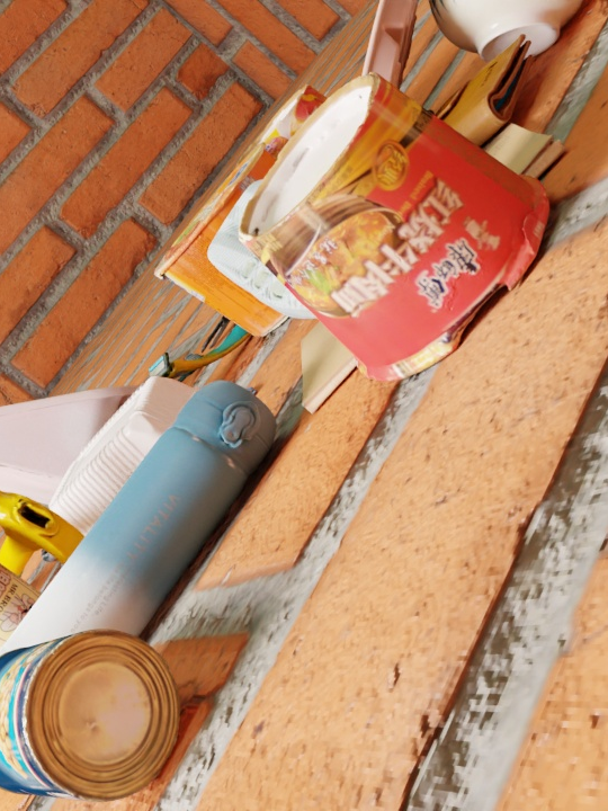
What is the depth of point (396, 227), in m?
0.493
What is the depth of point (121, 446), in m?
0.881
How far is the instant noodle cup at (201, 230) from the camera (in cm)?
92.3
